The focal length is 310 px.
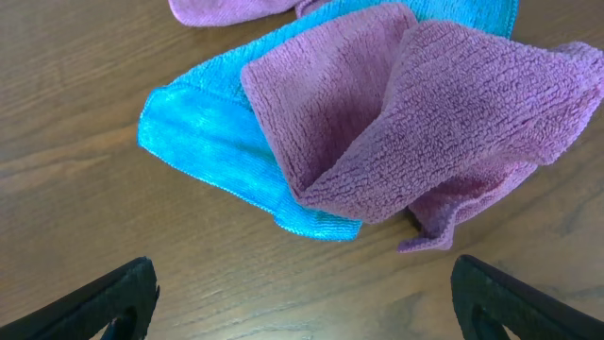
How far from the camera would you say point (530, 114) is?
5.26 inches

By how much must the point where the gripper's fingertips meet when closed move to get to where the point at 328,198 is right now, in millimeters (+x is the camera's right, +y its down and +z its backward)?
(16, -19, -68)

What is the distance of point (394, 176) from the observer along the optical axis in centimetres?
14.8

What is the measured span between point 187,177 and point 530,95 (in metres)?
0.22

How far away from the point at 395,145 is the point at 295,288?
0.13 meters

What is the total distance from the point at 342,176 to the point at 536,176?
0.15 meters

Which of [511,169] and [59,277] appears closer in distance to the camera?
[511,169]

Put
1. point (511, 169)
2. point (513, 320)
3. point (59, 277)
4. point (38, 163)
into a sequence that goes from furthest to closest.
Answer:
point (38, 163) > point (59, 277) > point (511, 169) > point (513, 320)

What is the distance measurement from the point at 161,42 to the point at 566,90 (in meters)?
0.29

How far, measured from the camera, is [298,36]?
215 mm

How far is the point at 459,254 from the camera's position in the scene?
0.20m

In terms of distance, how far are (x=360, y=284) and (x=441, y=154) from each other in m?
0.11

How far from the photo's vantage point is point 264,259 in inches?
8.65

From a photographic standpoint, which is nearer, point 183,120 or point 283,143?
point 283,143

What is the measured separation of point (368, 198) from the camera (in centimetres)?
15.6

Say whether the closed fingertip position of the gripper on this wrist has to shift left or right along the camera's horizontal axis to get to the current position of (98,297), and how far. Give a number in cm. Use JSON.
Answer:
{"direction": "left", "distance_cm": 4.6}

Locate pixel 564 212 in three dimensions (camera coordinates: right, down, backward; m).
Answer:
(0.175, 0.029, -0.200)

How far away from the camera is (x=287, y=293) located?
0.21 m

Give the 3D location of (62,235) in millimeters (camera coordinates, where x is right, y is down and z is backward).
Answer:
(-191, 54, -245)

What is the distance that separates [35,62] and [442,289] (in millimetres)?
395

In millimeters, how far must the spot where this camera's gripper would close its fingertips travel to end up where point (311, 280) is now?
125

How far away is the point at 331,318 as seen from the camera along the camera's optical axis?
0.20 metres

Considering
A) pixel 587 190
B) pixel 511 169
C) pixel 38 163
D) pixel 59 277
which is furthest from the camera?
pixel 38 163

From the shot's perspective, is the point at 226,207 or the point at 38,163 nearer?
the point at 226,207

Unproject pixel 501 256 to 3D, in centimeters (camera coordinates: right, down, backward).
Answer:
(13.3, 5.8, -19.9)

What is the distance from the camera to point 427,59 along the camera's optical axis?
5.70 inches

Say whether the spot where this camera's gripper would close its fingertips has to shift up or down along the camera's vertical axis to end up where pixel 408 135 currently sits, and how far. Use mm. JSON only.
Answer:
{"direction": "up", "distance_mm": 50}
